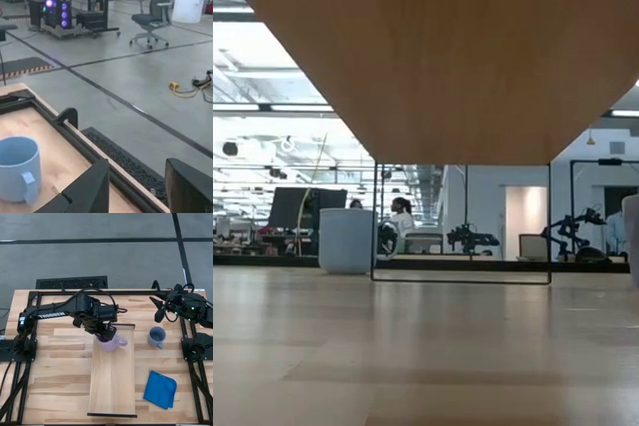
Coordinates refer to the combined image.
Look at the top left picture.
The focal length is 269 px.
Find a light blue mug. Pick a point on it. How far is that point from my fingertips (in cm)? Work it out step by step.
Where the fingertips would meet: pixel (137, 167), depth ≈ 10.9 cm
Light blue mug: pixel (13, 168), depth ≈ 41.4 cm
Forward = object depth - fingertip depth = 41.4 - 10.9 = 30.5 cm
Right of the fingertips ≈ -16.2 cm
Down from the fingertips ≈ 5.4 cm
Distance = √(forward² + right² + down²) = √(30.5² + (-16.2)² + 5.4²) = 35.0 cm
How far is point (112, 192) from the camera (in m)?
0.502
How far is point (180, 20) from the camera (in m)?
5.535
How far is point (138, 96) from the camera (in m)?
2.827
